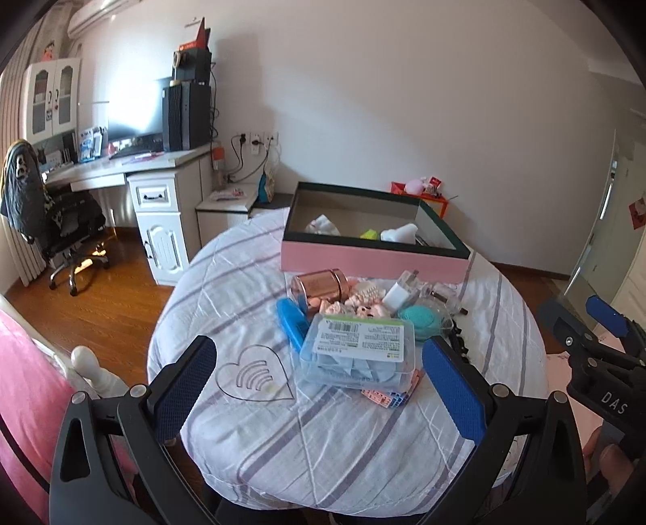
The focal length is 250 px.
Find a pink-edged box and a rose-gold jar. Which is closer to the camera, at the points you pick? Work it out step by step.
Pink-edged box: pixel (440, 257), depth ~ 32.7 cm
Rose-gold jar: pixel (328, 285), depth ~ 26.4 cm
Depths: 26.4 < 32.7
Closer to the camera: rose-gold jar
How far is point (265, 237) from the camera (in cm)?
40.5
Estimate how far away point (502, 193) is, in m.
1.459
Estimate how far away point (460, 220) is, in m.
1.600
